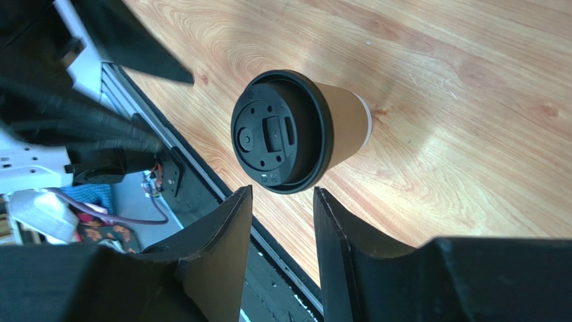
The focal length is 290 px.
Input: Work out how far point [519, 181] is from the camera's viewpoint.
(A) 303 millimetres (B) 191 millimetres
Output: (B)
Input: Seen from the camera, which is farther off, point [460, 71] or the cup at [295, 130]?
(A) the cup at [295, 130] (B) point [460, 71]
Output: (B)
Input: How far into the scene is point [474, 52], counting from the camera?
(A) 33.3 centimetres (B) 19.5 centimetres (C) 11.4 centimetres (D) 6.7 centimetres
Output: (B)
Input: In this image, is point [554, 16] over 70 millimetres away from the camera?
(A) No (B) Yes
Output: (B)
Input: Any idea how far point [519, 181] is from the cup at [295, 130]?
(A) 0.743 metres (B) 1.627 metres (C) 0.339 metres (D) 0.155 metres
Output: (D)
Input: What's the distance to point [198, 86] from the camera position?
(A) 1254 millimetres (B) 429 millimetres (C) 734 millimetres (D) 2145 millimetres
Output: (B)
